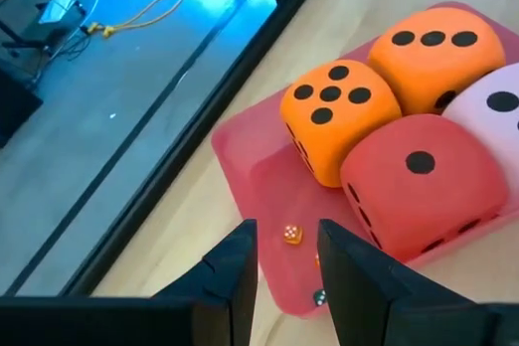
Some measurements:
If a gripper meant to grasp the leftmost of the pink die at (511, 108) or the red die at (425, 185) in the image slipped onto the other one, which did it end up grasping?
the pink die
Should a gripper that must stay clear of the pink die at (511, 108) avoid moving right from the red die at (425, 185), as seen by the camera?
yes
